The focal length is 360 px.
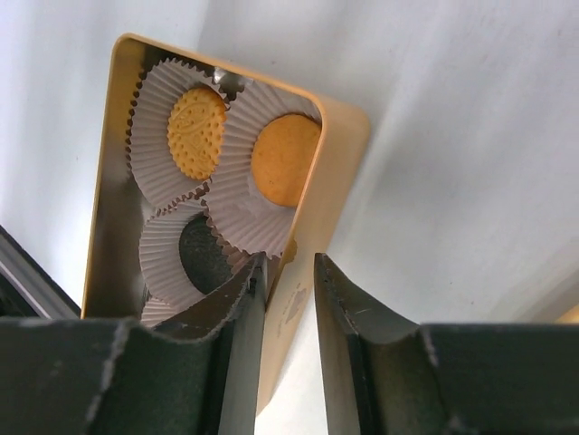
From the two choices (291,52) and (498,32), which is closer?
(498,32)

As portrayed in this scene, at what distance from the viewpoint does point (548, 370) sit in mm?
32

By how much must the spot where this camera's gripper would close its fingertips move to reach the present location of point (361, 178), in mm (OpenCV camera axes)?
(34, -36, 20)

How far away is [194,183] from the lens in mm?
206

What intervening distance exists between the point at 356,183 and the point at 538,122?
75mm

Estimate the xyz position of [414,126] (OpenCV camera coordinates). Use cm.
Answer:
(5.3, -4.1, 15.3)

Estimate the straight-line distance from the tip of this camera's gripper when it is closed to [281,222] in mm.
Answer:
30

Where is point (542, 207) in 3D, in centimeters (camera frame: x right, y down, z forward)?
(9.6, -0.5, 13.5)

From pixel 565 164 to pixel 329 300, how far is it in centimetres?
10.6

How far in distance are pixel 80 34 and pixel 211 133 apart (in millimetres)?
156

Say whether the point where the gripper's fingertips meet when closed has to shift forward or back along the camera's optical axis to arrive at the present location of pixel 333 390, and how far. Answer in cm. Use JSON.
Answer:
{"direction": "back", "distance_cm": 6.3}

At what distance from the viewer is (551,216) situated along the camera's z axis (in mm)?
134

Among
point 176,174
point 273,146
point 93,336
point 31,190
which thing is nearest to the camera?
point 93,336

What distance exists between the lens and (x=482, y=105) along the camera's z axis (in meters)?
0.140

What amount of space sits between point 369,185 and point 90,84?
22.2 cm

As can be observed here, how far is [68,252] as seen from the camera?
0.308 meters

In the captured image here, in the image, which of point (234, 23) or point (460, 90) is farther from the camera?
point (234, 23)

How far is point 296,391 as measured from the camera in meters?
0.209

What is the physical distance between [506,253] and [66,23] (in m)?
0.321

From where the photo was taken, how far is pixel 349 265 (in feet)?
0.588

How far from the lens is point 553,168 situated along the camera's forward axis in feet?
0.432

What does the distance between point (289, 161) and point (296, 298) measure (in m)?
0.065

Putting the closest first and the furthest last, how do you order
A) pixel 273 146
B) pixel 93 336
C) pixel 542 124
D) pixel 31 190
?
1. pixel 93 336
2. pixel 542 124
3. pixel 273 146
4. pixel 31 190

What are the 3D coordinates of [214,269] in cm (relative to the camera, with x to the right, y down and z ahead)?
(-4.5, 2.8, 20.1)

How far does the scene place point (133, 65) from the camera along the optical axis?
0.177 meters

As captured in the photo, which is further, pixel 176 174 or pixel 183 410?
pixel 176 174

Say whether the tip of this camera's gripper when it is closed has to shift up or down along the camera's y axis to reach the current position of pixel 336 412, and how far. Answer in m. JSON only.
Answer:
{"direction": "down", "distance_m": 0.028}
